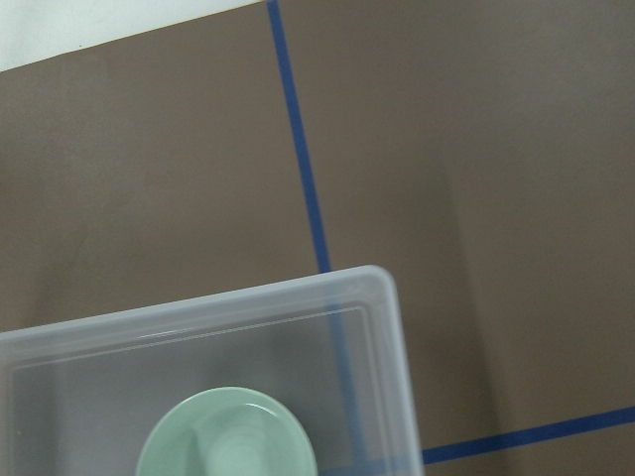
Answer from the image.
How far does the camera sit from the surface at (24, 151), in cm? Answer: 43.6
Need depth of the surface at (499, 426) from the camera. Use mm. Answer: 368
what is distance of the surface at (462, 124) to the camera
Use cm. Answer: 42.9
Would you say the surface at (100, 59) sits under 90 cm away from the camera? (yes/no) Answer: Yes.
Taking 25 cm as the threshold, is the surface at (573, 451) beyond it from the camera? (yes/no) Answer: Yes.
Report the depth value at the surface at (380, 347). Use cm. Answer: 38.4
